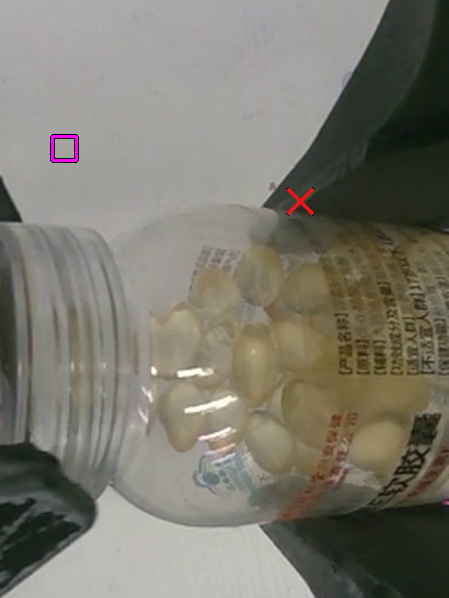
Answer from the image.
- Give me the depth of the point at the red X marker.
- around 11.7 cm
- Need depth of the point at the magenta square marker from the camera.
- around 38.4 cm
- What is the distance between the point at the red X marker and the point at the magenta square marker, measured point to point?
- around 29.2 cm
